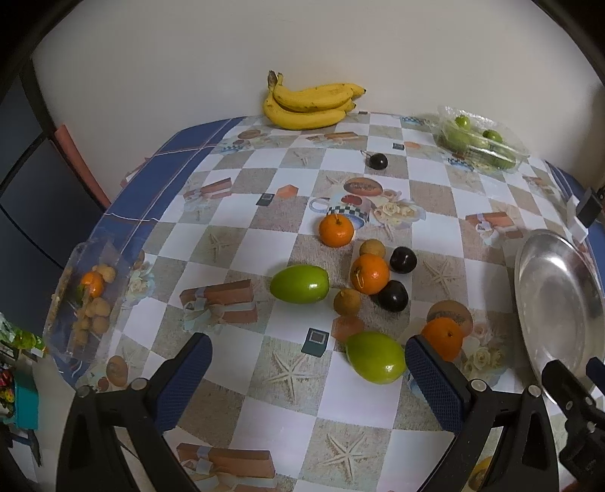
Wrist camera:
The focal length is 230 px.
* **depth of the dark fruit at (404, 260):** 21 centimetres.
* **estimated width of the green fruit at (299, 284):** 3 centimetres.
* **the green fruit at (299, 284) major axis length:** 5 centimetres.
